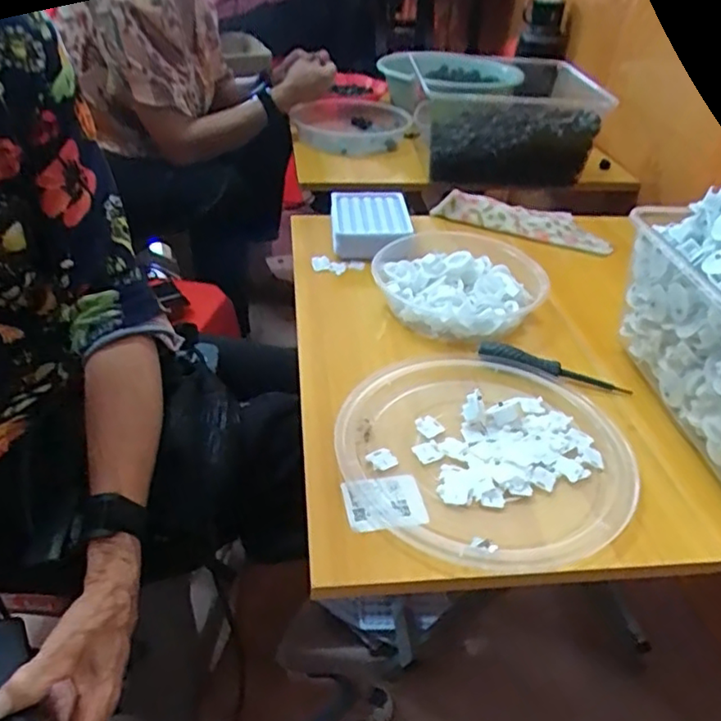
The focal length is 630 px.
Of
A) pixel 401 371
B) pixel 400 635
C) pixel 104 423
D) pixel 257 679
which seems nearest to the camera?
pixel 104 423

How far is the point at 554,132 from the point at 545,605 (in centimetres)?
72.3

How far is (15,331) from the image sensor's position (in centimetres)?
57.1

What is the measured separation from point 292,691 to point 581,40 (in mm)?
1275

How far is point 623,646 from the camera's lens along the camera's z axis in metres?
0.873

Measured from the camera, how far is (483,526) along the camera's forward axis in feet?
1.539

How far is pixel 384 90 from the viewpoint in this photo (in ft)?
5.249

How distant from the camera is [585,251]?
0.857 meters

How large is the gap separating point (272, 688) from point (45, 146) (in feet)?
2.162

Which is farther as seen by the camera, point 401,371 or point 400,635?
point 400,635

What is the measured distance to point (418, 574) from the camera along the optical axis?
433 millimetres

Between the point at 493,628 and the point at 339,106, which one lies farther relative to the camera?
the point at 339,106

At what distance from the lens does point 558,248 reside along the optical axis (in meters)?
0.866

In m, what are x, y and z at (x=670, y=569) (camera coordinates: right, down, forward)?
(0.221, 0.149, 0.450)

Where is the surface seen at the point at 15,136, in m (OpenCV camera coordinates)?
(-0.271, -0.176, 0.496)

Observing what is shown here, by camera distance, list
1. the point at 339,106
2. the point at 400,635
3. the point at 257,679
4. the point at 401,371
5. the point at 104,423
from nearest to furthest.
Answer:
the point at 104,423, the point at 401,371, the point at 257,679, the point at 400,635, the point at 339,106

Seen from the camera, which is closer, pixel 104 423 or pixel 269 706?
pixel 104 423

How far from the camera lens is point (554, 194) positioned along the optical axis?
1.106 m

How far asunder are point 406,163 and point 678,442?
87.1cm

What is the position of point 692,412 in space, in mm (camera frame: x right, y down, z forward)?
(283, 44, 537)

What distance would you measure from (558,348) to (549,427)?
0.169 m

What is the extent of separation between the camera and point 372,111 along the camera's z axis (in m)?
1.364

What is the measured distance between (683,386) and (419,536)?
0.273 metres
